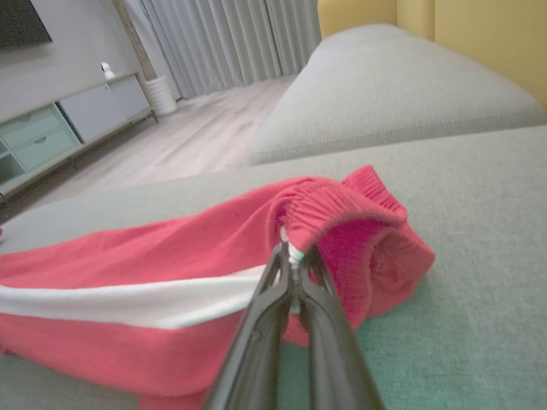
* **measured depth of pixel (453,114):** 45.5 cm.
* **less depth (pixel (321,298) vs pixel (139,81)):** Pixel (321,298).
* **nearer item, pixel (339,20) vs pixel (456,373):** Pixel (456,373).
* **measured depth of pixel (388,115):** 50.0 cm.
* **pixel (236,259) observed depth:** 16.3 cm.
